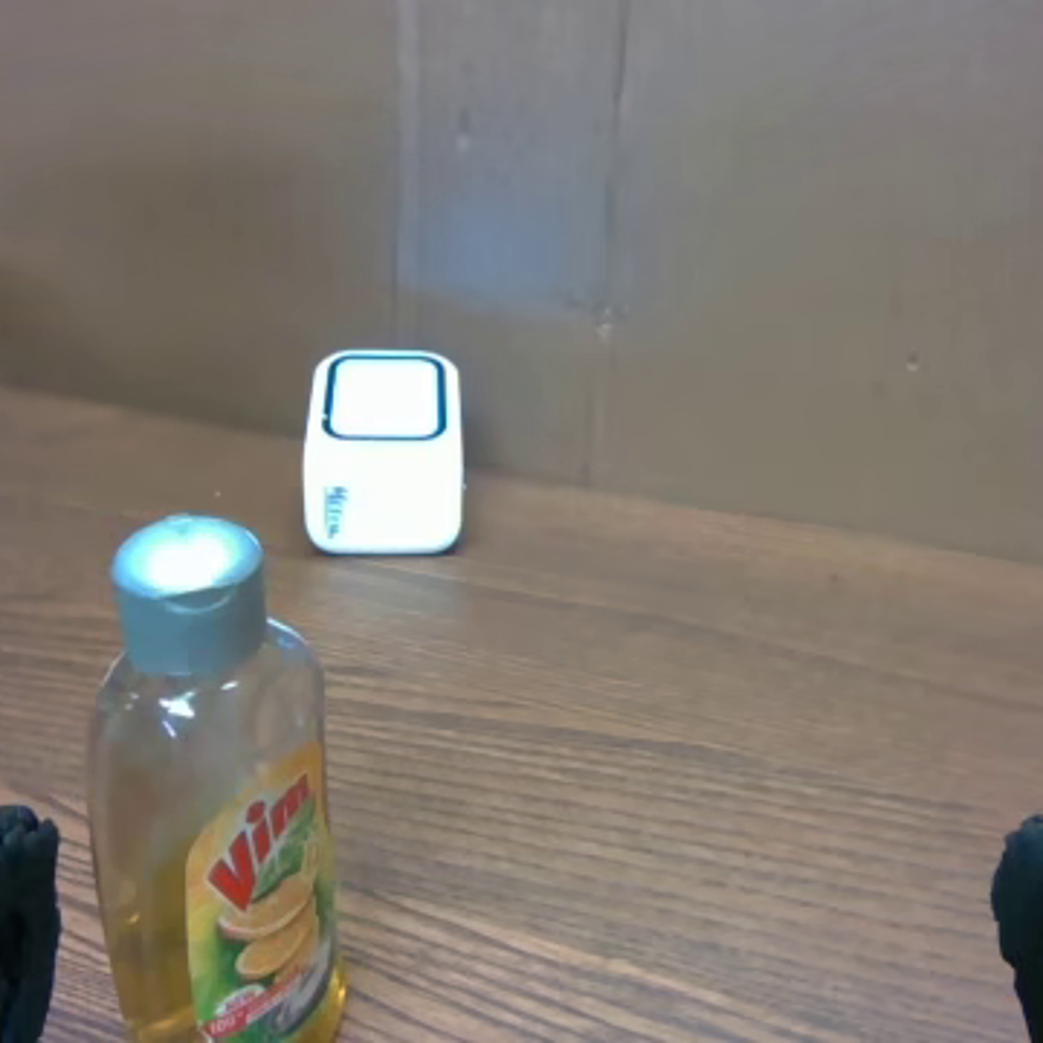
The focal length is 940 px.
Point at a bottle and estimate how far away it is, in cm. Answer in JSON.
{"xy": [207, 757], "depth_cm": 21.3}
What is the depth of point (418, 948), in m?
0.306
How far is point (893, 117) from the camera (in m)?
0.519
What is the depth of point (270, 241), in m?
0.666
